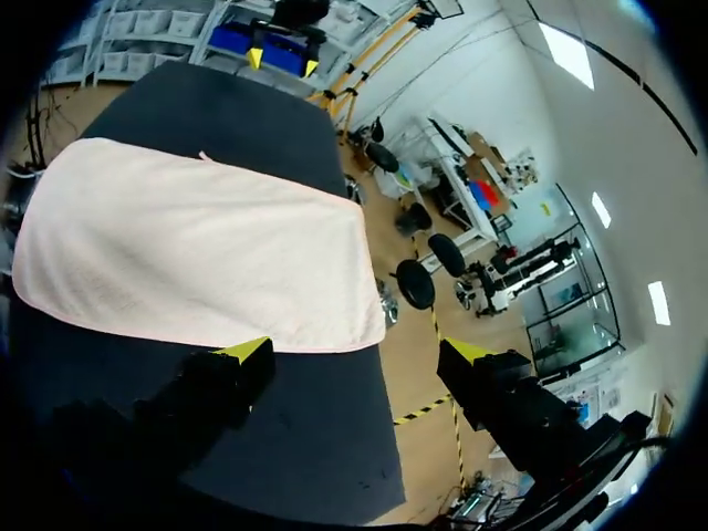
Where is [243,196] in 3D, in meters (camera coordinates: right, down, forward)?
(-0.201, -0.116, 0.360)

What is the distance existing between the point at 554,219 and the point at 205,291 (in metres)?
5.204

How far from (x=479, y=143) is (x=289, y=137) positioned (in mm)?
2761

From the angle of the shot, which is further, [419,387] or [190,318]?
[419,387]

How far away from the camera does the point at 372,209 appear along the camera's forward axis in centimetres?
193.6

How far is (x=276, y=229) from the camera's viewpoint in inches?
14.83

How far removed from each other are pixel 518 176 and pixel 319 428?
4.361 meters

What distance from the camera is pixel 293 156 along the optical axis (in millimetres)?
499

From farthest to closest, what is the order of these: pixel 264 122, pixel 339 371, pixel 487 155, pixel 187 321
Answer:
pixel 487 155
pixel 264 122
pixel 339 371
pixel 187 321

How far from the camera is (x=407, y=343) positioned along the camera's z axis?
150.2cm

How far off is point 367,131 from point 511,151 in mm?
2233

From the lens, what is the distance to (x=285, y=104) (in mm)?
600

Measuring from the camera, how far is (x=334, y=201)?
0.495m

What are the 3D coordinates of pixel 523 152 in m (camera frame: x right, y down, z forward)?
(2.553, -1.724, 2.650)

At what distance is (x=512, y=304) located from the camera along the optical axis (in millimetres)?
3510

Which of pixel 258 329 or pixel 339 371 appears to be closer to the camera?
pixel 258 329

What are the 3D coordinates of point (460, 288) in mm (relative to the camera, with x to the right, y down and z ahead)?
(1059, 262, 2270)

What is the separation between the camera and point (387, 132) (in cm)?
232.5

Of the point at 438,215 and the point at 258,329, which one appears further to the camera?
the point at 438,215

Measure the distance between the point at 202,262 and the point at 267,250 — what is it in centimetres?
10.7

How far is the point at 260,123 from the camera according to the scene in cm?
48.4

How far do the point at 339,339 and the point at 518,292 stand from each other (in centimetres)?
270.3

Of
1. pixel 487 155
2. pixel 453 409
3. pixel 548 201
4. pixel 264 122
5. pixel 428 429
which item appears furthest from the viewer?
pixel 548 201
